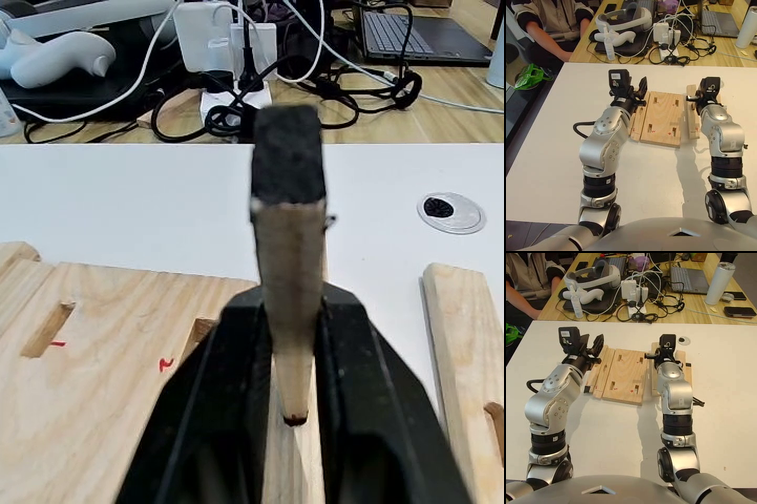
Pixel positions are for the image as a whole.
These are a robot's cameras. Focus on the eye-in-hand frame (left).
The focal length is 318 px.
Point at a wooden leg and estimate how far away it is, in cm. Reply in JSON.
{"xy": [289, 253], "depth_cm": 5.8}
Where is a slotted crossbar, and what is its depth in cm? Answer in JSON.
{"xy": [480, 352], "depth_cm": 17.9}
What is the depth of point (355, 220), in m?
0.284
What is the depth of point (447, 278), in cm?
21.5
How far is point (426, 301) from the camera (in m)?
0.226
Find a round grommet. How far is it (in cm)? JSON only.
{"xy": [452, 210], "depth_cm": 29.3}
